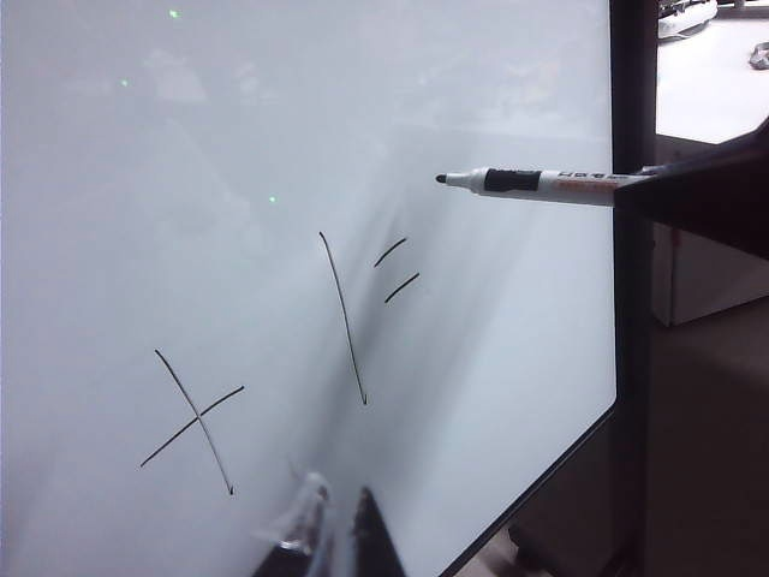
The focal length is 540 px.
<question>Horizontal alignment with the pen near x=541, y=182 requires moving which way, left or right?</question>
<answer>The pen near x=541, y=182? right.</answer>
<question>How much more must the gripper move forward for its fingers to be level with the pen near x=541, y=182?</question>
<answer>It's 0.199 meters.</answer>
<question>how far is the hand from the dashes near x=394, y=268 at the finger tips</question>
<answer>It's 0.248 meters.</answer>
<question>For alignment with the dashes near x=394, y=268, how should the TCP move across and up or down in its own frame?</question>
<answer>The gripper should go 0.007 meters to the right and 0.072 meters down.</answer>
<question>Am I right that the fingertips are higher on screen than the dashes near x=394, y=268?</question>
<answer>No.</answer>
